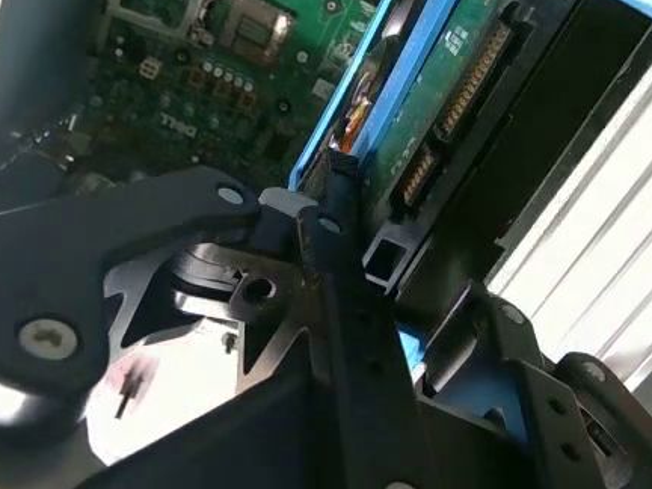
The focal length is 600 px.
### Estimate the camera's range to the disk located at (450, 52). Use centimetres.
13.2 centimeters

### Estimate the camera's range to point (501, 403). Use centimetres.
9.8 centimeters

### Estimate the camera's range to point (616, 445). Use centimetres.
10.2 centimeters

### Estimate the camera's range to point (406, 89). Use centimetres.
15.2 centimeters

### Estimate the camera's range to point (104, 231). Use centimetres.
8.8 centimeters

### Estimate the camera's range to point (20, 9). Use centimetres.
27.9 centimeters

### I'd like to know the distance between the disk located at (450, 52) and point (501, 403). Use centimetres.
7.7 centimeters

